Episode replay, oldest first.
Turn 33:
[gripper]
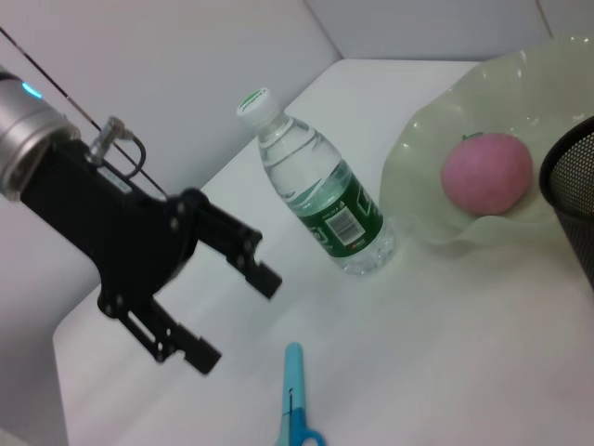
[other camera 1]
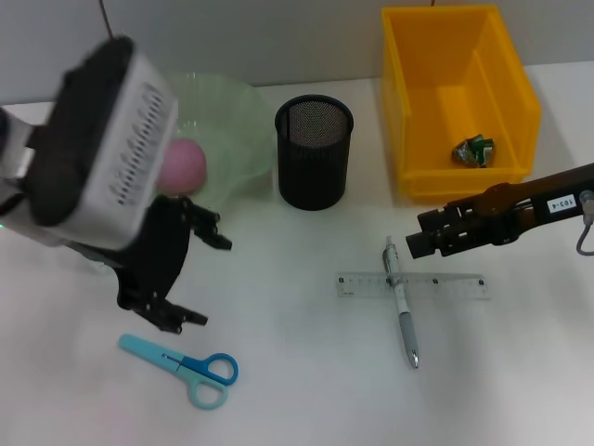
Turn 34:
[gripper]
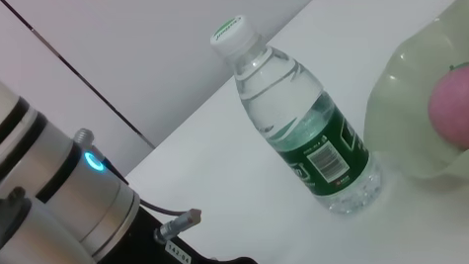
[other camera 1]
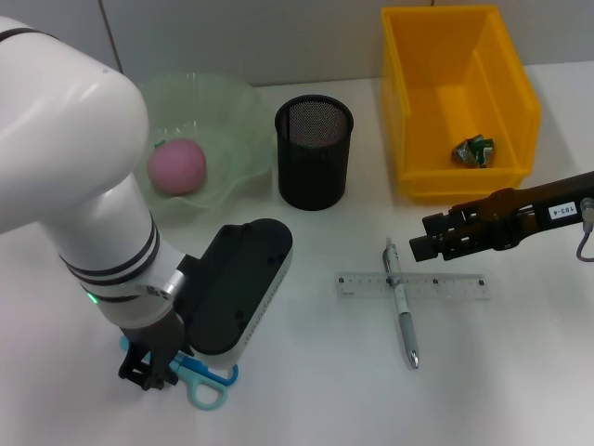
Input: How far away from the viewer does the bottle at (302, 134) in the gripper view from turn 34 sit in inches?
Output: Close to 17.4 inches.
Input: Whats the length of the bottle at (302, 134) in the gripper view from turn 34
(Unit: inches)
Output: That's around 7.1 inches.
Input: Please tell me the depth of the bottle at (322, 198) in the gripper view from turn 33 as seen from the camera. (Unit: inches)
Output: 17.3 inches, roughly.
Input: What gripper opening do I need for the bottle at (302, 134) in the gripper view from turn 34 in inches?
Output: About 2.3 inches.
